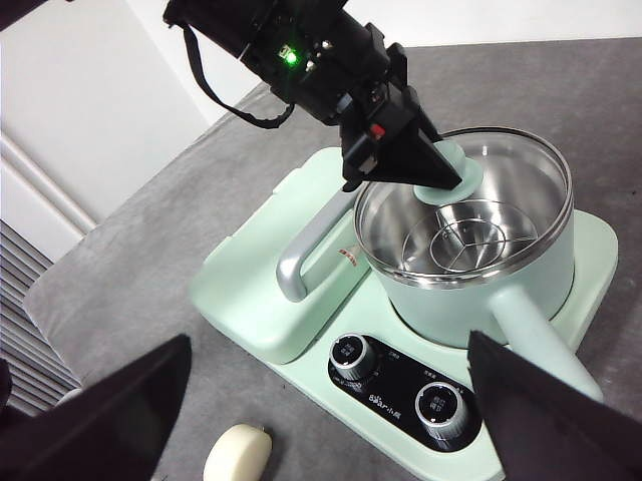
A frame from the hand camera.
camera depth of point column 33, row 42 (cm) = 121
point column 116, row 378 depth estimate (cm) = 10
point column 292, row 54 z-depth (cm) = 26
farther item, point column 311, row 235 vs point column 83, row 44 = point column 83, row 44
